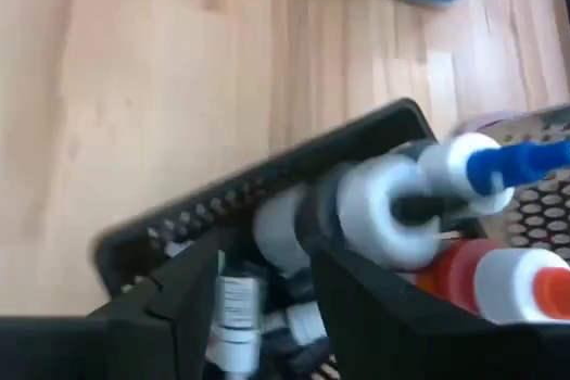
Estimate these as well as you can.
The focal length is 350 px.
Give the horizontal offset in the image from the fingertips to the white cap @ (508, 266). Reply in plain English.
The lateral move that lines the hand up with the white cap @ (508, 266) is 2.9 in to the right.

